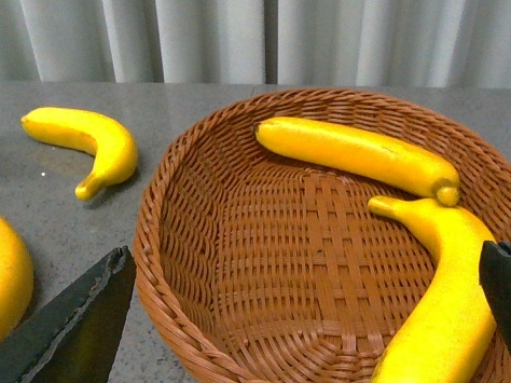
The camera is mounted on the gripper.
**Can the hand, opened 2.7 cm, get around the smooth bright-yellow banana @ (391, 161)?**
Nope.

**Hey, which is nearer the camera, the smooth bright-yellow banana @ (391, 161) or the brown woven wicker basket @ (278, 288)?**
The brown woven wicker basket, by the look of it.

**What is the real-world size of the smooth bright-yellow banana @ (391, 161) at its longest (cm)?**
Around 18.0 cm, longest side.

